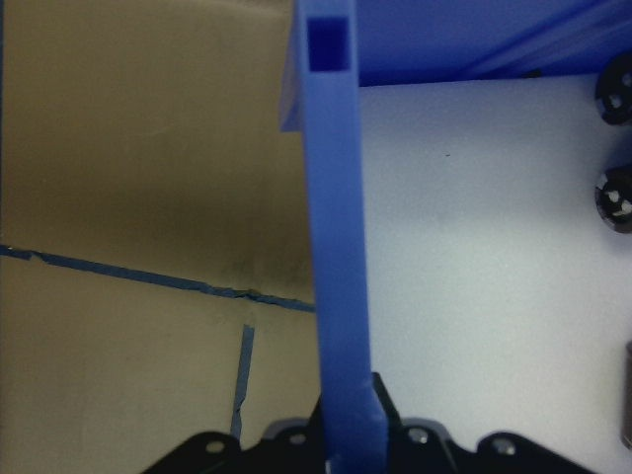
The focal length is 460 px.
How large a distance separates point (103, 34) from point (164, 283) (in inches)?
8.44

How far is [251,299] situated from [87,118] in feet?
0.68

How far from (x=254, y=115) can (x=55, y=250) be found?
8.60 inches

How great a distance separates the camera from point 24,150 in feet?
1.29

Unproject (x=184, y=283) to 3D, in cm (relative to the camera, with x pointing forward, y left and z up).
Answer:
(40.8, 12.1, -4.3)

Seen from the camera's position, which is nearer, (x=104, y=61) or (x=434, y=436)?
(x=434, y=436)

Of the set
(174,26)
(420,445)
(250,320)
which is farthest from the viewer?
(250,320)

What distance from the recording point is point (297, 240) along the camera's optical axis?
0.39 meters

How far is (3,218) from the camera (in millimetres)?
408

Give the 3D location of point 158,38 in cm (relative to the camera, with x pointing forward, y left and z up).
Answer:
(36.8, 13.0, 16.0)

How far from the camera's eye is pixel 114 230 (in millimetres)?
403

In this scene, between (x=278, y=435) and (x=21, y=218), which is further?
(x=21, y=218)

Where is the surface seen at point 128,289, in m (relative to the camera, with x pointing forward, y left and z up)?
(0.413, 0.173, -0.048)

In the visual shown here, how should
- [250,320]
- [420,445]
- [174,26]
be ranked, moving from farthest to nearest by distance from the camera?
[250,320] > [174,26] > [420,445]

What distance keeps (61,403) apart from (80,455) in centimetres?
5.8

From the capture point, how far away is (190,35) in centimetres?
36.6

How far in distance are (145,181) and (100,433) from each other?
25.4cm

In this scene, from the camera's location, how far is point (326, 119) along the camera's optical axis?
0.341ft

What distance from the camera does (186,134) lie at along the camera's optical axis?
0.38 m

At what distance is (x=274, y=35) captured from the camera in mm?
362

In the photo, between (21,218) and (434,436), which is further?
(21,218)

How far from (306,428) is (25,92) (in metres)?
0.40

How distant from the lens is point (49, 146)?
0.39m
